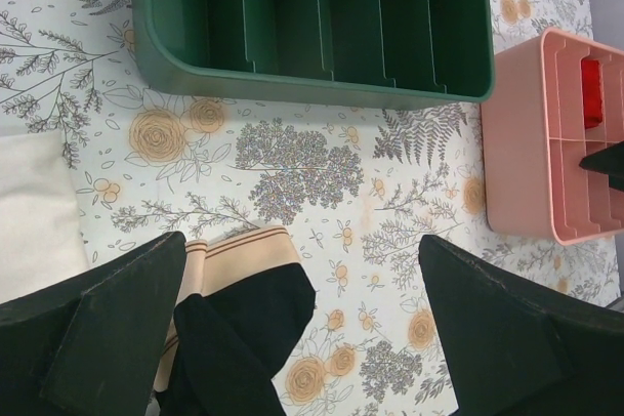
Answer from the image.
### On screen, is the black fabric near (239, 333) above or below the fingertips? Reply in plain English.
The black fabric near (239, 333) appears below the fingertips in the picture.

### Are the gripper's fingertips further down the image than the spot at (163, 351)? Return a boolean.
False.

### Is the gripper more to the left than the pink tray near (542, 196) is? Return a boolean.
True

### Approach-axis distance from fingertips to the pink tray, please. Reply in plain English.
Roughly 0.188 meters.

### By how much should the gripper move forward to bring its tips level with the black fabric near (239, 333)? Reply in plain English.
0.015 meters in the pointing direction.

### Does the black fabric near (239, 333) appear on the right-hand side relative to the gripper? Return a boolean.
False

